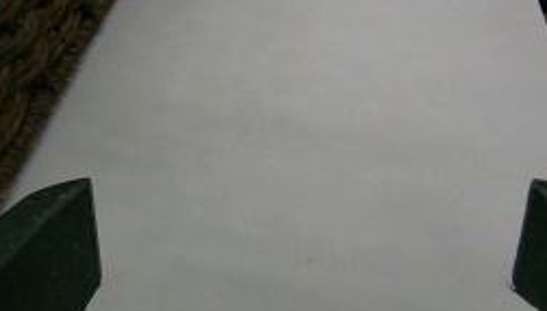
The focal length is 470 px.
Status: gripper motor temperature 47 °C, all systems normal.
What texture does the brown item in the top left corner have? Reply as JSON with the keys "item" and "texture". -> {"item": "brown item in the top left corner", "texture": "woven"}
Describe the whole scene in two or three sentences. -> A mostly bare, whitish-grey surface fills the view. A brown woven item sits in the top left corner, and dark gripper fingers show at the lower left and right edges. Nothing is held between the fingers.
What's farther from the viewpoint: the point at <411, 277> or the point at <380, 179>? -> That would be the point at <380, 179>.
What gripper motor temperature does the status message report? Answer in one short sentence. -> The gripper motor temperature is 47 °C.
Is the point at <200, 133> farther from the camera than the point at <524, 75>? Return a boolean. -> False
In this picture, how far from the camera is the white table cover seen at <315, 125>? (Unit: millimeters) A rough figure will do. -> About 185 millimetres from the camera.
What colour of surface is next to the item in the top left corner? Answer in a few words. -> A pale, whitish-grey surface
